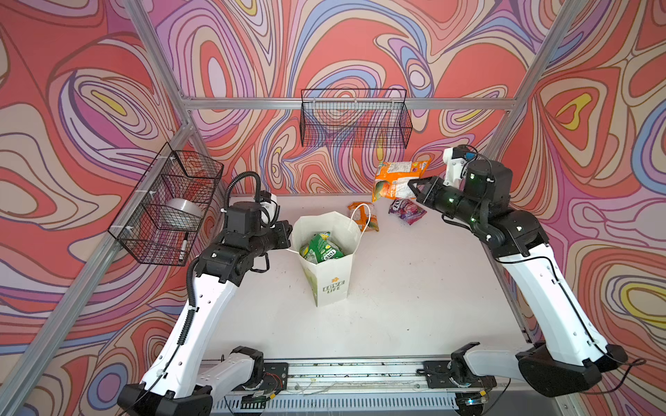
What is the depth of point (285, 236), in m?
0.611
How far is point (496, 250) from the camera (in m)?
0.446
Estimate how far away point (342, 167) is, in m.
1.176
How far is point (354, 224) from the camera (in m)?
0.804
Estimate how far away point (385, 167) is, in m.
0.702
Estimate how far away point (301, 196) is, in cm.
127.9
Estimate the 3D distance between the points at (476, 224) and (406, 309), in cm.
53.2
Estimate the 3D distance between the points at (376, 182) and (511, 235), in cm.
35.4
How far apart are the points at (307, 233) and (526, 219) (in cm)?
61.7
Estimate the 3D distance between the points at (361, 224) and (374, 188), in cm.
40.8
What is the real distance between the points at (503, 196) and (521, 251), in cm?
10.0
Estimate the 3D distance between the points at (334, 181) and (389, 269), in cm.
50.1
